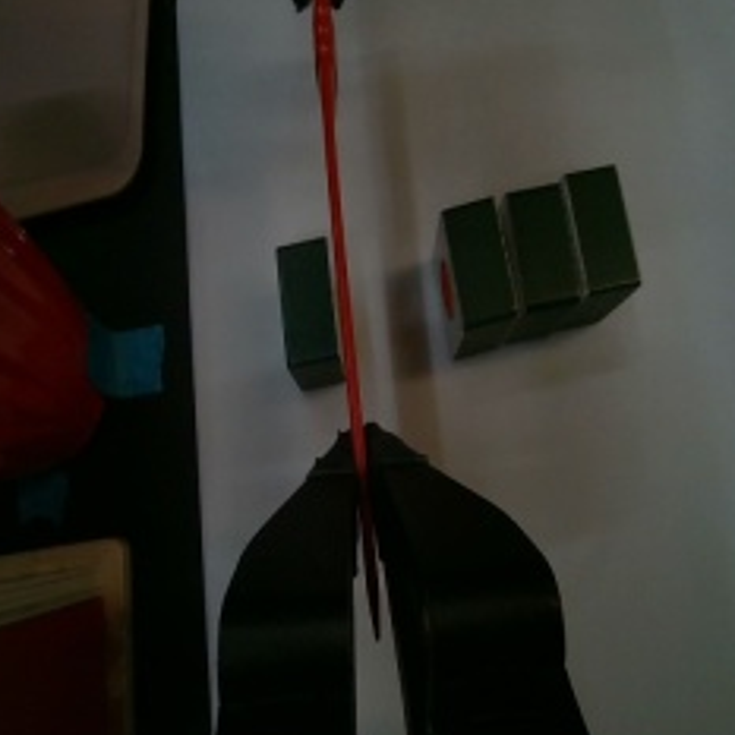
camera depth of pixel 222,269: 0.190 meters
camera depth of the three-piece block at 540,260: 0.148 meters
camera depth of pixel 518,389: 0.175 meters
